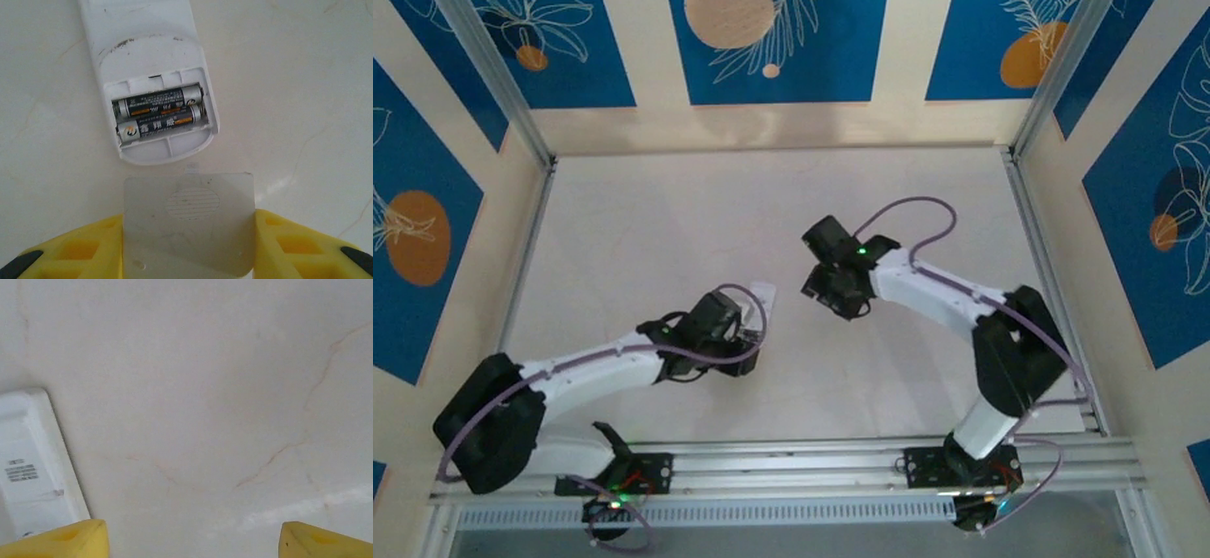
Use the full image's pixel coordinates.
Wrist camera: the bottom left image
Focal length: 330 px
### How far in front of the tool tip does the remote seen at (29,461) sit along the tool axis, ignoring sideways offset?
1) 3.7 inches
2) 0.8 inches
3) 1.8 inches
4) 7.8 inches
1

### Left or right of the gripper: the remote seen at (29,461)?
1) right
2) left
2

